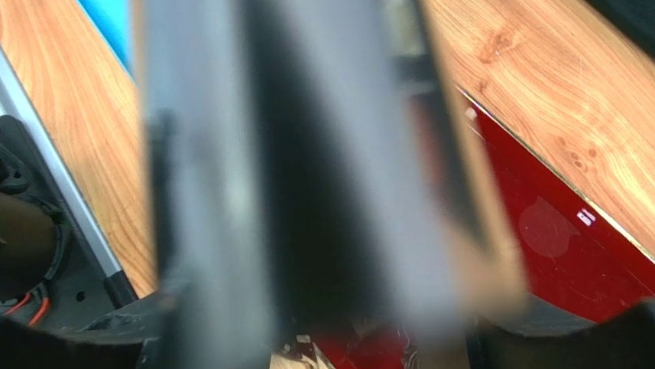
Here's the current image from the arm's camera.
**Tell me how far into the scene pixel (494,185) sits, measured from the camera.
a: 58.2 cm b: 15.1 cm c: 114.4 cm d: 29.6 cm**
d

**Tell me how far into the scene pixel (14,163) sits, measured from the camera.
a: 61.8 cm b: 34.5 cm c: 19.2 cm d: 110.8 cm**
b

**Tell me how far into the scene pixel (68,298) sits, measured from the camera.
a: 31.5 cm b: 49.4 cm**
a

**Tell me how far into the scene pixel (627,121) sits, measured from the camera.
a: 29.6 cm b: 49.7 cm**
a

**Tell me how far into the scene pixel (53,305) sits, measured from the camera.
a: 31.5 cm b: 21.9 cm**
a

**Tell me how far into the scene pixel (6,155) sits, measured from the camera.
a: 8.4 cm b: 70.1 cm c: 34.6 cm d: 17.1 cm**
c

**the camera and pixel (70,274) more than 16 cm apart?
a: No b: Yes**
b

